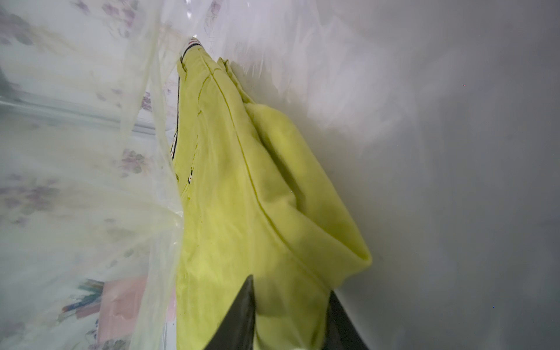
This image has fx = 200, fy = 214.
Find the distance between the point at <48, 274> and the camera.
Estimated at 0.43 m.
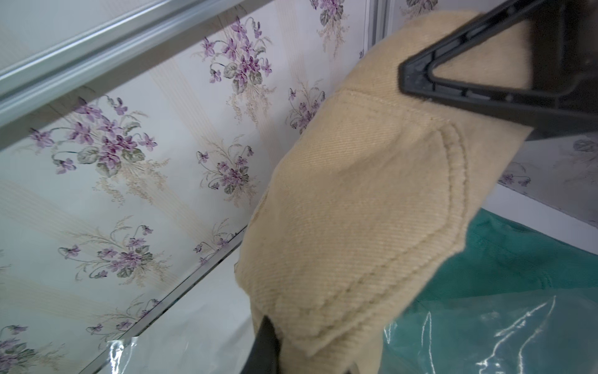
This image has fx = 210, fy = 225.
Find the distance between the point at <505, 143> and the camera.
Estimated at 0.10 m.
